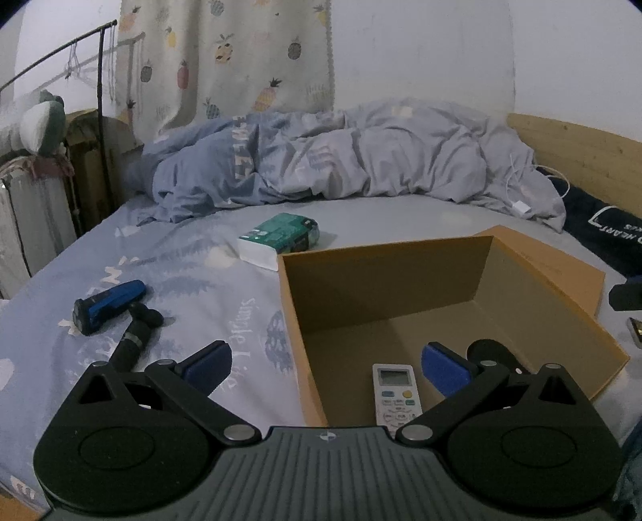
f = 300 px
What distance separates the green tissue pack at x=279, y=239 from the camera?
Looks like 50.4 cm.
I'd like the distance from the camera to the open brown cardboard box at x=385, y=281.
34.7 cm or so.
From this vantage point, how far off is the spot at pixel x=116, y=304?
I'd say 37.9 cm.
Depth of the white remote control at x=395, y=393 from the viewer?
27.2 cm from the camera.
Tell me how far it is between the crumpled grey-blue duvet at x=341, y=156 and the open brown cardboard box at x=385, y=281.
~62.9 cm
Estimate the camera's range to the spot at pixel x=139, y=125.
Somewhere near 110.8 cm.
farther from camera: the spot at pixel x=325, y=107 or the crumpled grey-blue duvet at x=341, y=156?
The spot at pixel x=325, y=107.
